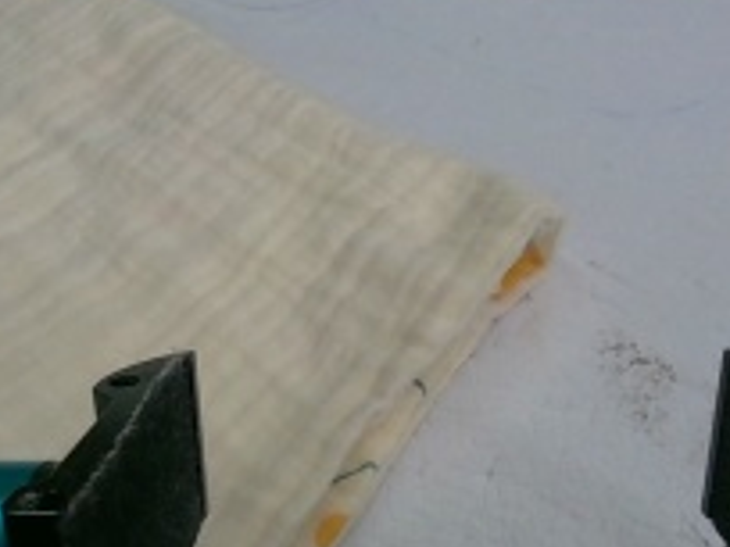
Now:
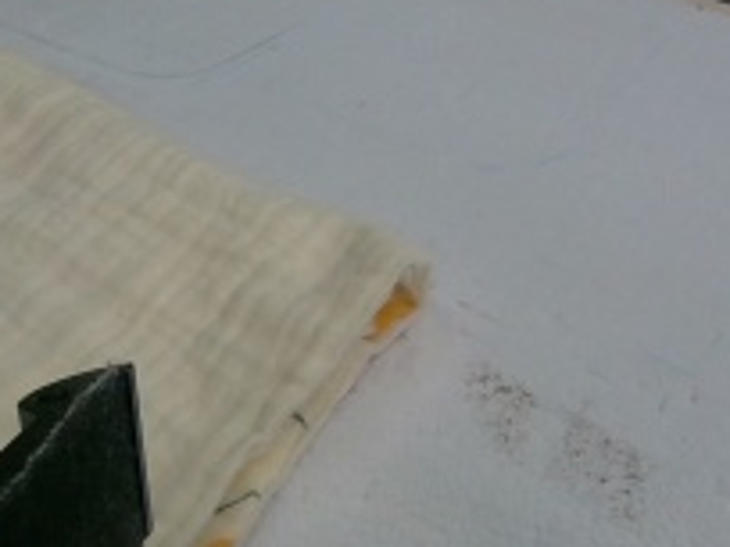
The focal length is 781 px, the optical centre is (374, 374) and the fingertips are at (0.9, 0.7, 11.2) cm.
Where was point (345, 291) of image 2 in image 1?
[473, 244]
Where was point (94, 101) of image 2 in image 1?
[196, 32]
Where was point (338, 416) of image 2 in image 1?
[458, 383]
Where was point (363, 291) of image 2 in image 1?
[494, 245]
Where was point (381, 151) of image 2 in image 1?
[501, 93]
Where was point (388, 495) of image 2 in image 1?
[514, 473]
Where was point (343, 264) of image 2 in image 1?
[467, 215]
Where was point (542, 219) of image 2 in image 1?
[680, 172]
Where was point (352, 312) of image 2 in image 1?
[482, 269]
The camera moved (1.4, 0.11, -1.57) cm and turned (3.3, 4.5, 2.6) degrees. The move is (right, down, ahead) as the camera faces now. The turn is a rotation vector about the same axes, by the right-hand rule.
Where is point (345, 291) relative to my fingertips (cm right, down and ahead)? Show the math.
In image 1: (473, 244)
Lens distortion: small
Corrected for the turn = (473, 244) rotated by (-3.3, -4.5, -2.6) degrees = (406, 288)
Parallax in x = 406 - 345 = 61 px
Pixels from centre = 406 - 374 = 32 px
Depth = (focal length * move right - pixels from centre * move ahead) / parallax = (781 * 1.4 - 32 * (-1.57)) / 61 = (1093.4 - (-50.24)) / 61 = 1143.64 / 61 = 18.7 cm
Right of the camera = (x - centre x) * depth / focal length = (345 - 374) * 18.7 / 781 = -0.7 cm
Down from the camera = (y - centre y) * depth / focal length = (291 - 374) * 18.7 / 781 = -2.0 cm
From the fingertips = (right, down, depth) - fingertips = (-0.7, -2.0, 18.7) - (0.9, 0.7, 11.2) = (-1.6, -2.7, 7.5) cm
Between the fingers? no
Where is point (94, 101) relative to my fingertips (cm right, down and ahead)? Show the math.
In image 1: (196, 32)
Lens distortion: small
Corrected for the turn = (196, 32) rotated by (-3.3, -4.5, -2.6) degrees = (121, 87)
Parallax in x = 121 - 94 = 27 px
Pixels from centre = 121 - 374 = -253 px
Depth = (focal length * move right - pixels from centre * move ahead) / parallax = (781 * 1.4 - (-253) * (-1.57)) / 27 = (1093.4 - 397.21) / 27 = 696.19 / 27 = 25.8 cm
Right of the camera = (x - centre x) * depth / focal length = (94 - 374) * 25.8 / 781 = -9.2 cm
Down from the camera = (y - centre y) * depth / focal length = (101 - 374) * 25.8 / 781 = -9.0 cm
From the fingertips = (right, down, depth) - fingertips = (-9.2, -9.0, 25.8) - (0.9, 0.7, 11.2) = (-10.1, -9.7, 14.6) cm
Between the fingers? no
